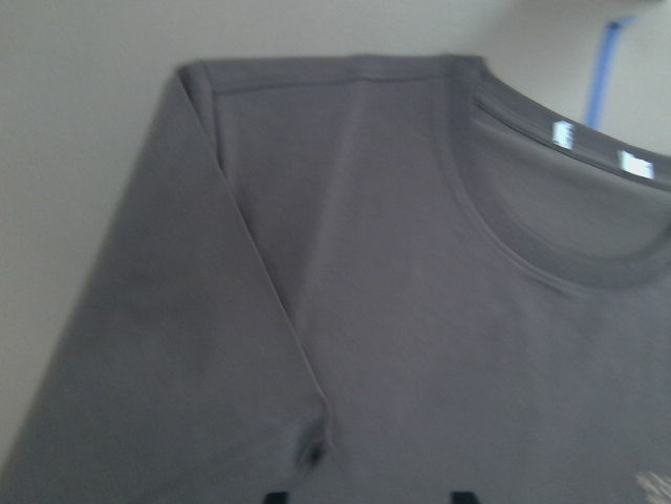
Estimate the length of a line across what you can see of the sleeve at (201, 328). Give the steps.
True size ≈ 11.3 cm
Opposite edges: (86, 280), (314, 376)
Apparent size = sqrt((314 - 86)^2 + (376 - 280)^2) = 247 px
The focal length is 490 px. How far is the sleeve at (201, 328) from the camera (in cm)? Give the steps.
Depth = focal length * true size / apparent size = 490 * 11.3 / 247 = 22.4 cm
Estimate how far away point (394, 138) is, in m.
0.264
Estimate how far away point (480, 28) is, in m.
0.287
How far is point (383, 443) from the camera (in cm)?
24.1
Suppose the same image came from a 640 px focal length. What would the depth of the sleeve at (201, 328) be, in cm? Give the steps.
Depth = focal length * true size / apparent size = 640 * 11.3 / 247 = 29.3 cm
